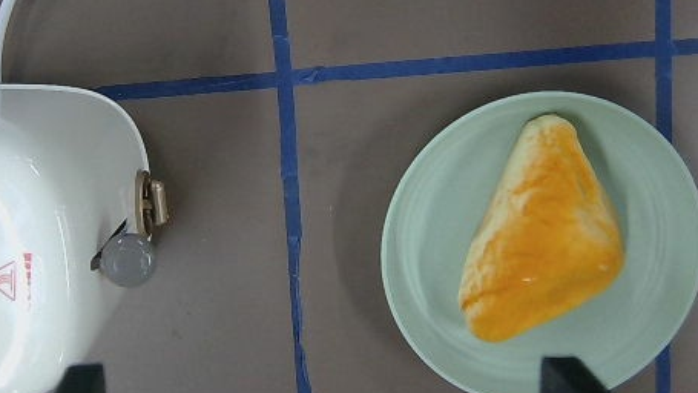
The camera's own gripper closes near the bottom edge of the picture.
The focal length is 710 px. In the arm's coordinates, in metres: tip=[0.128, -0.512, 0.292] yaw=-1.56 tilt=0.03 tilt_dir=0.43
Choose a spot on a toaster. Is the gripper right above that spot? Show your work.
Toaster: at (28, 175)
Where the gripper would land: (291, 178)
Error right in the picture: about -0.114 m
Error up in the picture: about 0.027 m
Picture right, in the arm's axes = (cos(yaw), sin(yaw)) = (cos(-1.56), sin(-1.56)) = (0.011, -1.000)
Picture up, in the arm's axes = (-sin(yaw), cos(yaw)) = (1.000, 0.011)
Move = error right * picture right + error up * picture up = -0.114 * (0.011, -1.000) + 0.027 * (1.000, 0.011) = (0.026, 0.114) m
Target = tip + move = (0.128, -0.512) + (0.026, 0.114) = (0.154, -0.398) m
Length of the move = sqrt(0.026^2 + 0.114^2) = 0.117 m
Lined up (within 0.02 m)? 0.117 >= 0.02, so no
